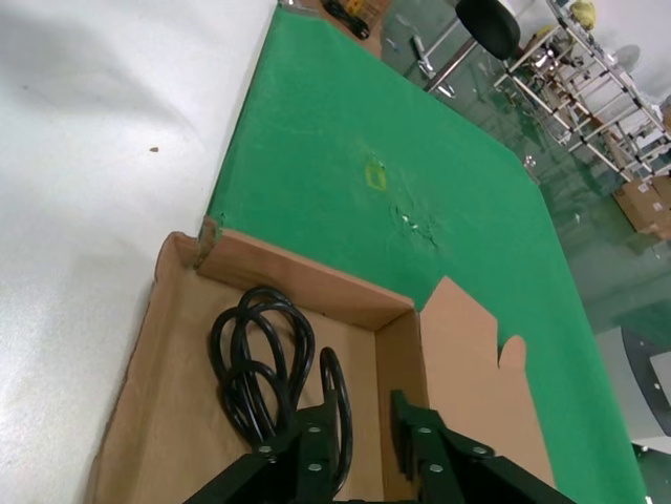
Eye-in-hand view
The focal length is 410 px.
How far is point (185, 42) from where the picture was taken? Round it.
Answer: 17 in or so.
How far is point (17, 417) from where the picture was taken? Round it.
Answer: 8 in or so.
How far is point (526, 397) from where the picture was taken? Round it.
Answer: 18 in or so.
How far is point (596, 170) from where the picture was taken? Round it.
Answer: 177 in or so.
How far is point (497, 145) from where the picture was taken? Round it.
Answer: 32 in or so.
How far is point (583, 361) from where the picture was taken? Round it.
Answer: 23 in or so.
